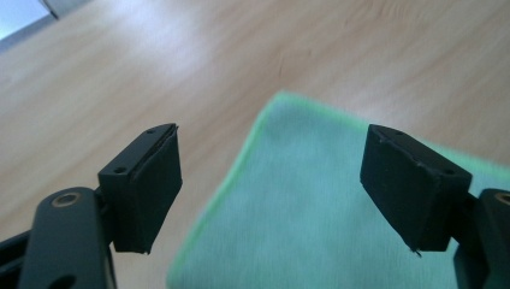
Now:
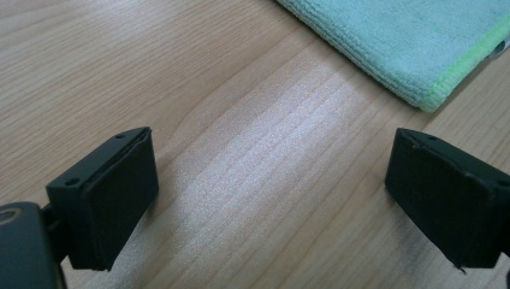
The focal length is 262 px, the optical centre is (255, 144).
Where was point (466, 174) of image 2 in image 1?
on the gripper
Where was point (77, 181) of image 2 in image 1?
on the gripper
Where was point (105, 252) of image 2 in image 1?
on the gripper
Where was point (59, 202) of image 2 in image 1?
on the gripper
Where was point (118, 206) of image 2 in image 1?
on the gripper
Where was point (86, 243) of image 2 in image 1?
on the gripper
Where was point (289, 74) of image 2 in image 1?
out of view
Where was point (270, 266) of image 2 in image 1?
out of view
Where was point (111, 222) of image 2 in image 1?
on the gripper
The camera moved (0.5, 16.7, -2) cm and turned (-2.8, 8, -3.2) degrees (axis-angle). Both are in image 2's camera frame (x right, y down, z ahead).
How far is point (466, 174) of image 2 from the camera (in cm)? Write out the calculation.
In image 1: it moves with the camera, so can't triangulate
Depth ≈ 6.1 cm
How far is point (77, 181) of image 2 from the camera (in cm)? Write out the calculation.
In image 1: it moves with the camera, so can't triangulate
Depth ≈ 5.9 cm
